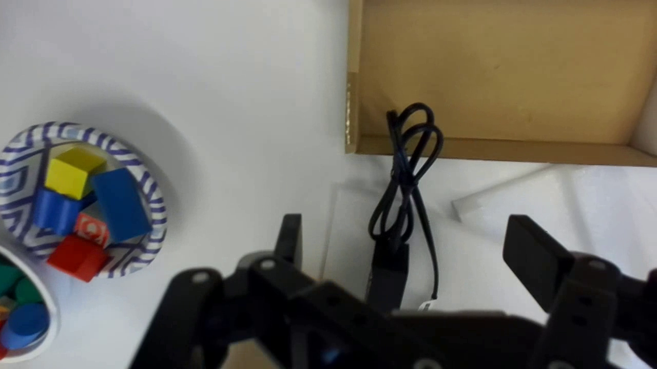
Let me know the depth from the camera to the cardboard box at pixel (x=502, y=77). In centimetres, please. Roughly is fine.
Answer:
28
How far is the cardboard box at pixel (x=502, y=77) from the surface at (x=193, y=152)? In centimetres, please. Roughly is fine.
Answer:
26
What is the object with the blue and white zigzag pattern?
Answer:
It is a bowl holding colorful blocks.
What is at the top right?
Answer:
An open cardboard box
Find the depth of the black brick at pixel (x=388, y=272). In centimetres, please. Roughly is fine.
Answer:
28
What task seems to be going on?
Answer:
The gripper seems to be reaching for an object on the white table, perhaps to move it into a container.
